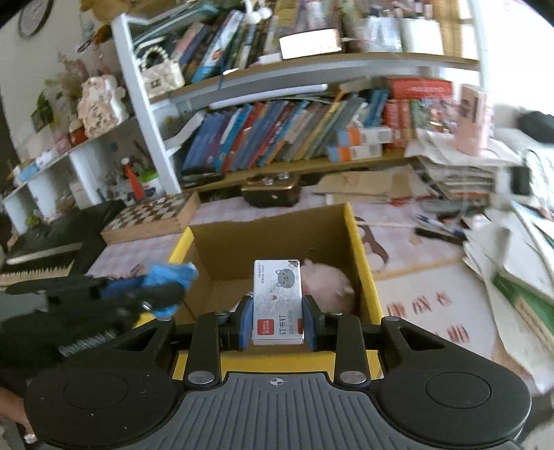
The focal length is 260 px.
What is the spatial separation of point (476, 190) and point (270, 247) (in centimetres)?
47.0

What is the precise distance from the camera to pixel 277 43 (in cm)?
55.9

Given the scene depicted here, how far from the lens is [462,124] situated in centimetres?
45.7

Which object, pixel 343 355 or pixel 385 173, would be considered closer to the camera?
pixel 343 355

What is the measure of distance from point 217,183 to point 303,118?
305mm

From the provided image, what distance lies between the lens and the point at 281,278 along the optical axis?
0.495 feet

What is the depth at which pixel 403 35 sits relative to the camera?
44.9 centimetres

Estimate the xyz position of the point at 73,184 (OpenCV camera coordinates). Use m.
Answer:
(-0.851, -0.185, 0.833)

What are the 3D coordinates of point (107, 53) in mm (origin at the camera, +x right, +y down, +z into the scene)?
(-609, -632, 634)

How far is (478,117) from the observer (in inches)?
16.11

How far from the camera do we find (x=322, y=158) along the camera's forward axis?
72.4 cm

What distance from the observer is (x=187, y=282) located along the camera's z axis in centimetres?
19.0

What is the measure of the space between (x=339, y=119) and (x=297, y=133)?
0.127 m

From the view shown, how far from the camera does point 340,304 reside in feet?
0.905

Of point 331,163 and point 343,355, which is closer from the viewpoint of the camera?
point 343,355

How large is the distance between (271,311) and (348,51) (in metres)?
0.641

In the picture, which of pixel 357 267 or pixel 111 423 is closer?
pixel 111 423

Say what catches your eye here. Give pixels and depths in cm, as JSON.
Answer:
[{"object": "pink plush toy", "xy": [327, 285], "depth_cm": 28.2}, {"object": "small white staple box", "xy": [277, 301], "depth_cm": 14.1}, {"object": "chessboard", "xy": [152, 215], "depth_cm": 63.3}]
